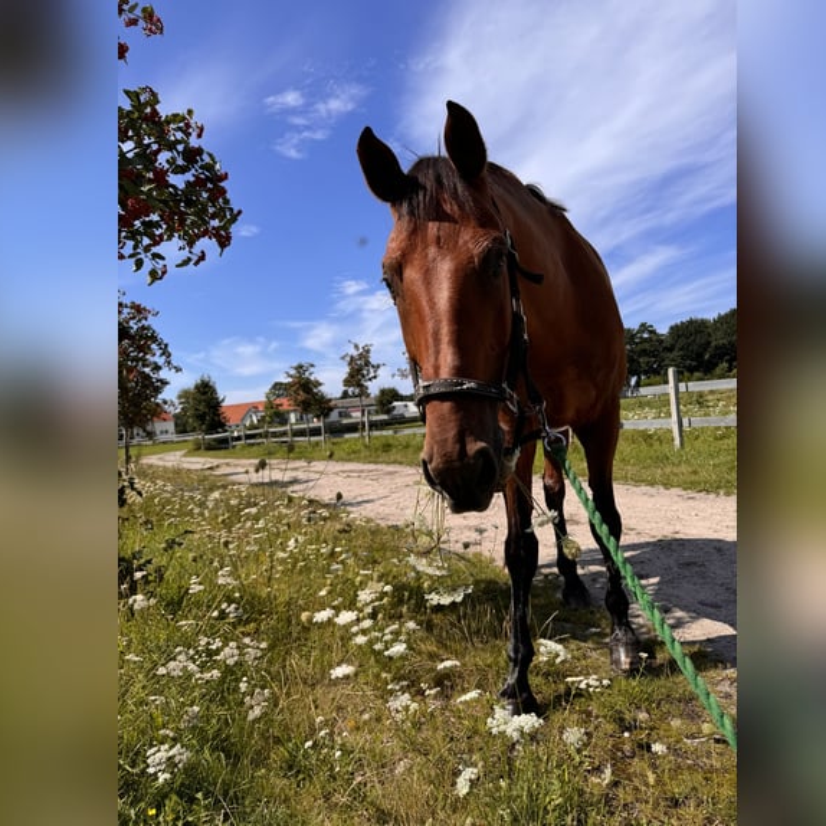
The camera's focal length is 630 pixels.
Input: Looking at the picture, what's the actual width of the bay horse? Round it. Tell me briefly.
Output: Probably around 0.6 m.
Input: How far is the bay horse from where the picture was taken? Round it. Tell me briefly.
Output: I'd say 1.8 m.
